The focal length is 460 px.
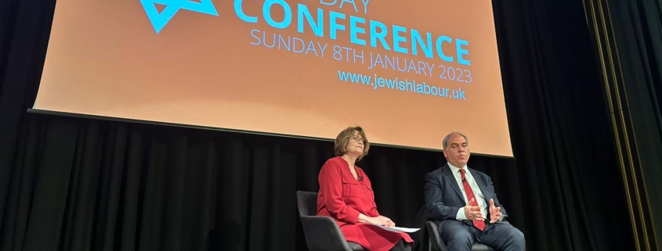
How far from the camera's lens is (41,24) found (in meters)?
2.67

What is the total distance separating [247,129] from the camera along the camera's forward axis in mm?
2705

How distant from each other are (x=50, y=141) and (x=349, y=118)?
171 centimetres

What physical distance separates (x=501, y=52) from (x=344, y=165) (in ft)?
7.72

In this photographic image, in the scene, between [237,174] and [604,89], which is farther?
[604,89]

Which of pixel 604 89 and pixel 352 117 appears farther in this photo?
pixel 604 89

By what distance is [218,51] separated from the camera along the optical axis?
2729 millimetres

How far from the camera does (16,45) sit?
99.4 inches

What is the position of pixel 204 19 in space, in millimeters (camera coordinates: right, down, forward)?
(-755, -633, 2756)

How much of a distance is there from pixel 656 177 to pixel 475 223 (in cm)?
235

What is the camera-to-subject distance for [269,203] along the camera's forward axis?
115 inches

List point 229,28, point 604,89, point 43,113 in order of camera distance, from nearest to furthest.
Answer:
point 43,113
point 229,28
point 604,89

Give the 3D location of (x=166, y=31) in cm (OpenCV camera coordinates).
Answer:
(-94, -54, 264)

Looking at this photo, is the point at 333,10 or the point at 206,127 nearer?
the point at 206,127

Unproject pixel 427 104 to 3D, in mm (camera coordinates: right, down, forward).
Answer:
(698, -153, 3338)

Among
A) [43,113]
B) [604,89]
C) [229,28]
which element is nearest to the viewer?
[43,113]

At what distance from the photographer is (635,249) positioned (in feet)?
12.8

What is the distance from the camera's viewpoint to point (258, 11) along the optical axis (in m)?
2.94

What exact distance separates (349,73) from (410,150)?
0.80 meters

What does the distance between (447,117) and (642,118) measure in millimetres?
1934

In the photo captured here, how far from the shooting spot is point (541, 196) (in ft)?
12.5

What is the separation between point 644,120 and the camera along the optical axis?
13.0 feet

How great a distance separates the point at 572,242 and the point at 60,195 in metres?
3.63
